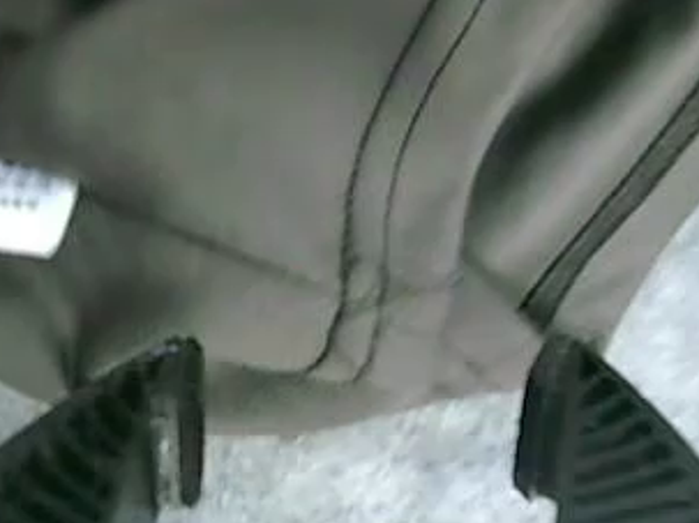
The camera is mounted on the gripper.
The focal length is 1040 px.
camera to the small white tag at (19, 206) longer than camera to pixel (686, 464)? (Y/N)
Y
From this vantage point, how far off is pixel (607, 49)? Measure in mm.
161
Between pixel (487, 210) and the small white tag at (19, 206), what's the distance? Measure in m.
0.07
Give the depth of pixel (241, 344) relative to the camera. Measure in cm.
16
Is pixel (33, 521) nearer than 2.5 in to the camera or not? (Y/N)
N
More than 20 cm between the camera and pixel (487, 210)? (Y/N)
N
